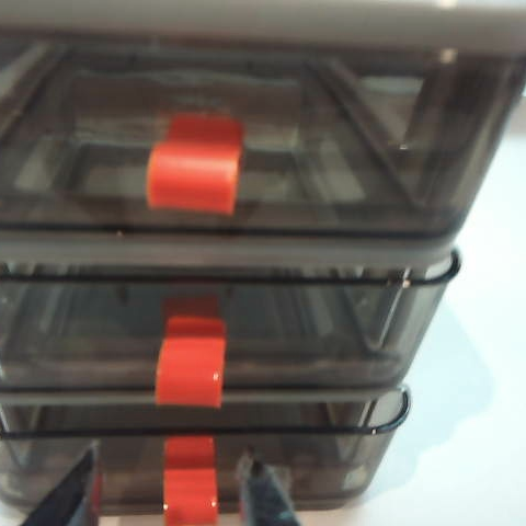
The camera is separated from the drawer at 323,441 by 15.3cm.
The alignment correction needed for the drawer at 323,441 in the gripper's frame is 4.0cm to the right and 4.2cm down.
